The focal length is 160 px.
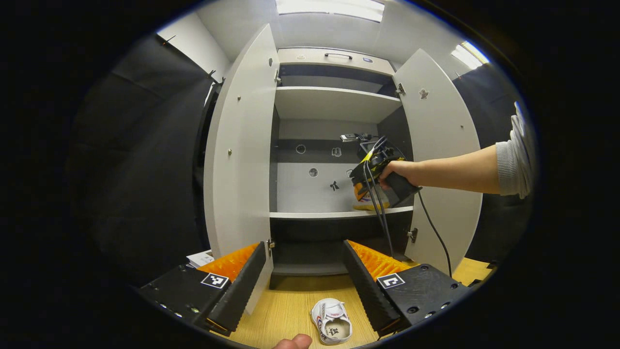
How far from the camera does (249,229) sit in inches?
9.97

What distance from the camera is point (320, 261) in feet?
1.409

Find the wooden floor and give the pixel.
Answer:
[286, 310]

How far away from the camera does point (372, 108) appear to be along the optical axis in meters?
0.543

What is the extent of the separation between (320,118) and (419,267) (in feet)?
2.255

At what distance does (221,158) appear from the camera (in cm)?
16.7

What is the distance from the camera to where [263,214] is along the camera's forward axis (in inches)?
13.74

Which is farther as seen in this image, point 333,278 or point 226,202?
point 333,278

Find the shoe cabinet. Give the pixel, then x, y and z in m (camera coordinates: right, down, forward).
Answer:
(334,104), at (0.097, -0.314, 0.534)

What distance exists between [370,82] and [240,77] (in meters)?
0.636

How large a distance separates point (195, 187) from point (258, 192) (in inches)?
25.60

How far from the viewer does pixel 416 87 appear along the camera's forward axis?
35.5 centimetres

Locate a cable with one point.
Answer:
(382, 218)

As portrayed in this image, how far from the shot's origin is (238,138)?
0.703ft

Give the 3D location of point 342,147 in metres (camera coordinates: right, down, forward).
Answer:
(0.145, -0.143, 0.650)

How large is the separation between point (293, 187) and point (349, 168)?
258mm

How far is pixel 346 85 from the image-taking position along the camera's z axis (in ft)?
1.961

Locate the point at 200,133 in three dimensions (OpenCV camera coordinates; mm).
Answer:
(-676, -301, 759)

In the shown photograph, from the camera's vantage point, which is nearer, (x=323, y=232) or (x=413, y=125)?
(x=413, y=125)

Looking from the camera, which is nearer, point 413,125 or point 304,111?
point 413,125
